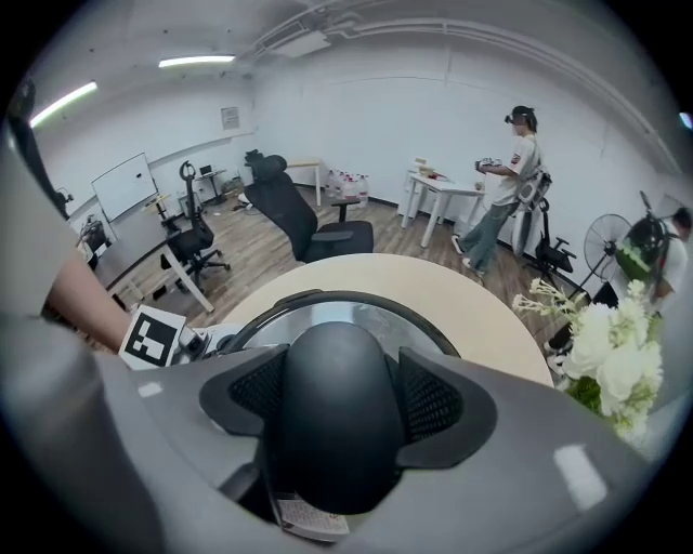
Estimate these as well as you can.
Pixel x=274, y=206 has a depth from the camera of 0.99 m.
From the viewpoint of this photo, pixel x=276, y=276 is 1.59 m away.
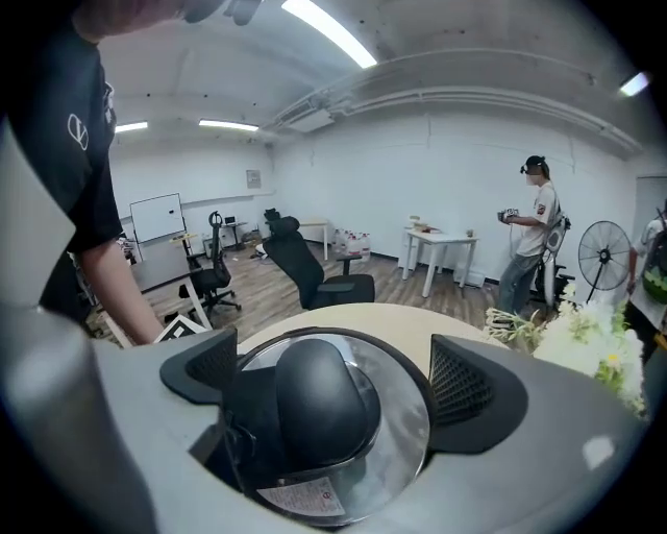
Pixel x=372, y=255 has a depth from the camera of 3.27 m.
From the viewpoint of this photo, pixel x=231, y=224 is 3.64 m away.
